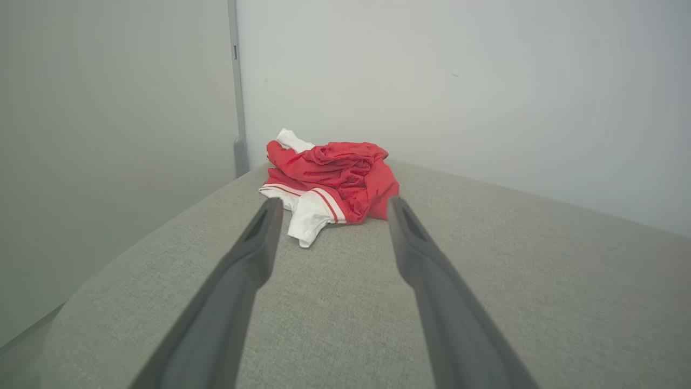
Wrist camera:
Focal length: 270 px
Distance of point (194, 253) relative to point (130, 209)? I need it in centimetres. 47.8 centimetres or so.
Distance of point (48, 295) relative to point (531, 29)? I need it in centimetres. 109.0 centimetres or so.
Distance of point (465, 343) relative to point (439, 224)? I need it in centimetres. 30.2 centimetres or so.
